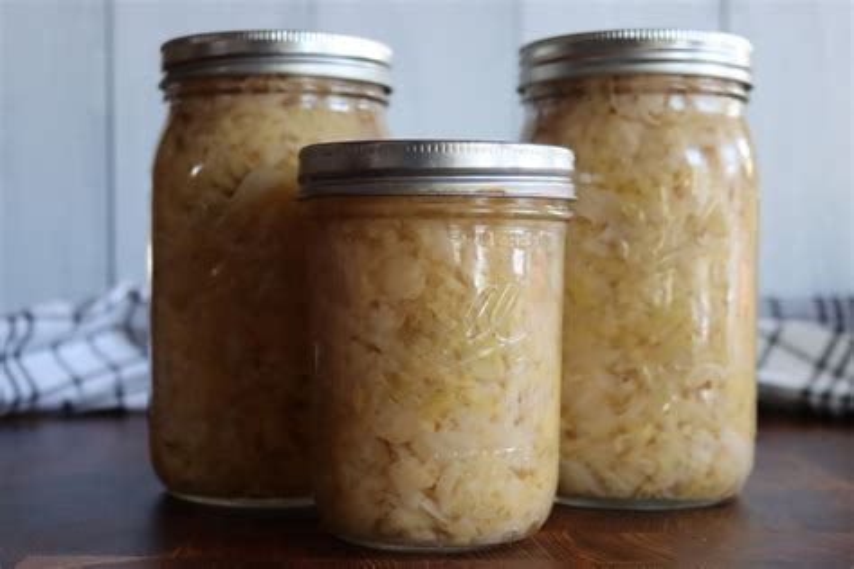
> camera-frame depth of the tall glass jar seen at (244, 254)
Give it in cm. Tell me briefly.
Somewhere near 71.5cm.
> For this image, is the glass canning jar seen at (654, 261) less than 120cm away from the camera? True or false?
true
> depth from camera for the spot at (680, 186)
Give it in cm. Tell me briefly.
Around 71.9cm.
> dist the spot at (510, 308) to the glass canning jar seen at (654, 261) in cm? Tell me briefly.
Roughly 8.5cm in a straight line.
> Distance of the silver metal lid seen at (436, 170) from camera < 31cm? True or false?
false
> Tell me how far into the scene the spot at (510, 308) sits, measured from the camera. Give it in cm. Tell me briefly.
It's about 65.8cm away.
